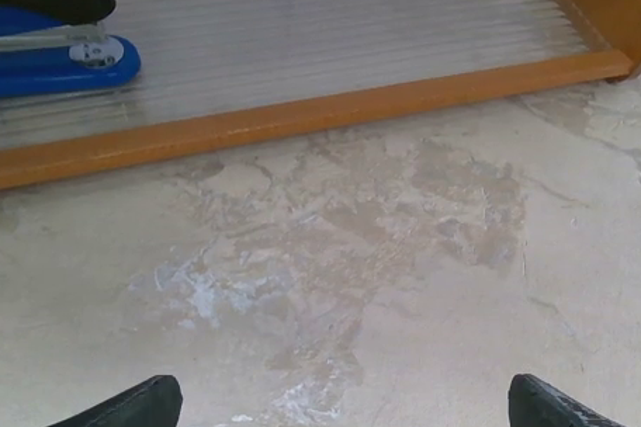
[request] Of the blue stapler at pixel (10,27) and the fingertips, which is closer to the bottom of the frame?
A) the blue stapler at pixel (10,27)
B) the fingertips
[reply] B
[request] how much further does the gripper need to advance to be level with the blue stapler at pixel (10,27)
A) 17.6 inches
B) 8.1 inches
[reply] B
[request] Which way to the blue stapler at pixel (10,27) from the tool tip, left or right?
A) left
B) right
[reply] A
